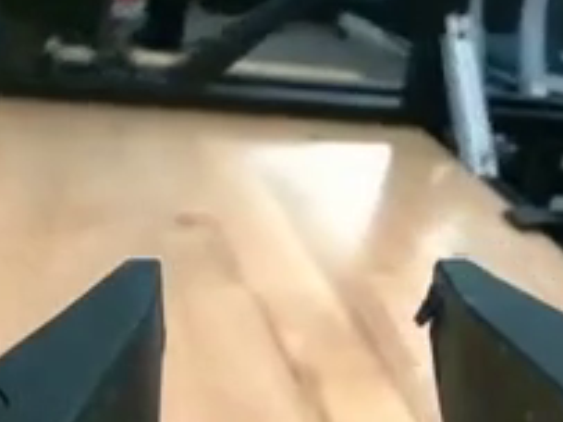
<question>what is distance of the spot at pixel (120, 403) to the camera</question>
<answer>approx. 0.076m</answer>
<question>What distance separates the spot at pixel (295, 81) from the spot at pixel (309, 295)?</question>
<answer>approx. 0.412m</answer>
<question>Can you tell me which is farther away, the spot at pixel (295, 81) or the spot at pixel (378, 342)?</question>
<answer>the spot at pixel (295, 81)</answer>
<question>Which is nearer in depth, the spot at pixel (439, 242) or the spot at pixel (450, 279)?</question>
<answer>the spot at pixel (450, 279)</answer>
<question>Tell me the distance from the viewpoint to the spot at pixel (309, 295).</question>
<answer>approx. 0.485m</answer>
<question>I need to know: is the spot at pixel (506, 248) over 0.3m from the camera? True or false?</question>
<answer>true</answer>
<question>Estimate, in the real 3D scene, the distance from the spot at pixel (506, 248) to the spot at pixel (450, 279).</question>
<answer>approx. 0.523m</answer>
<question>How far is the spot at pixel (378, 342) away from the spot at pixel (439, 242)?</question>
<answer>approx. 0.152m</answer>
